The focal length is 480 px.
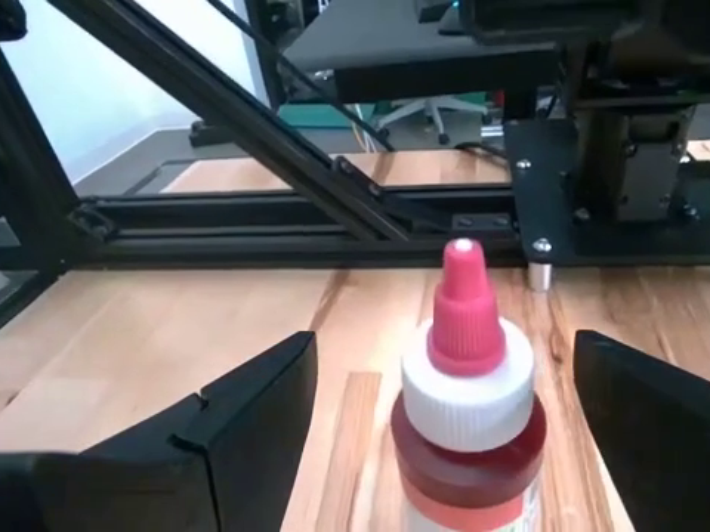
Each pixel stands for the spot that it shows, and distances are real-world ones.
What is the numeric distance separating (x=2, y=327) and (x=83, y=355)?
0.228ft

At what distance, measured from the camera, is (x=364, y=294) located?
0.27 meters

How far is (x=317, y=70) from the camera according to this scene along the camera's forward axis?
533mm

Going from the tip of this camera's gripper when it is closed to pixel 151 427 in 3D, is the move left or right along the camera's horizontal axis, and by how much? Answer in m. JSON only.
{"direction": "left", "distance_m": 0.050}

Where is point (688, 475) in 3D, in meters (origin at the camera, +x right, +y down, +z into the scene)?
(0.049, 0.031, 0.064)

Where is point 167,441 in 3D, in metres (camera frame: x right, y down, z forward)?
(-0.023, 0.022, 0.063)

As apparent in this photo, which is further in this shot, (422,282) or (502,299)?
(422,282)

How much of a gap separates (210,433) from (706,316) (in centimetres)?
24.2

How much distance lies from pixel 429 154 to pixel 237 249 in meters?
0.20

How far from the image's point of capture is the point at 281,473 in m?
0.09

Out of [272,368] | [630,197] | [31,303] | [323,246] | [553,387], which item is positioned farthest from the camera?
[31,303]

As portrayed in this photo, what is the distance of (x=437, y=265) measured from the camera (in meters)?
0.28

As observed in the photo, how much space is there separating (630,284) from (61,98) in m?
2.93

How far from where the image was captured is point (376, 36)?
56.4 centimetres

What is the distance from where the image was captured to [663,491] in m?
0.07

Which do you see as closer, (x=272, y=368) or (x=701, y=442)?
(x=701, y=442)

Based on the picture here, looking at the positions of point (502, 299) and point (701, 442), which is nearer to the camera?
point (701, 442)

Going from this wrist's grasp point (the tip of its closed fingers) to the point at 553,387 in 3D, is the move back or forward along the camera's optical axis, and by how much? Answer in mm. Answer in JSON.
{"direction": "forward", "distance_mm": 90}

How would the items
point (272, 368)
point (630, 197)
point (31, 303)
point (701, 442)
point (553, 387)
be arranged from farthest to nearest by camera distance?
1. point (31, 303)
2. point (630, 197)
3. point (553, 387)
4. point (272, 368)
5. point (701, 442)

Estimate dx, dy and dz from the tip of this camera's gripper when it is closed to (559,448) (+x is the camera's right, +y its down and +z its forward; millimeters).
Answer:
(55, 51, 66)

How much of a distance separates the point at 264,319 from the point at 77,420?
94 mm

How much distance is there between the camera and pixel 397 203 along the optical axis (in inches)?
11.11

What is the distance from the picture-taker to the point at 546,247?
0.24m

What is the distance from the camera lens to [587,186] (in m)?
0.26

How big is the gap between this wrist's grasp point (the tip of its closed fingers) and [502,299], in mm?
153

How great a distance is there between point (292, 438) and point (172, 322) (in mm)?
207

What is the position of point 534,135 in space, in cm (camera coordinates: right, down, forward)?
(14.0, -10.2, 35.8)
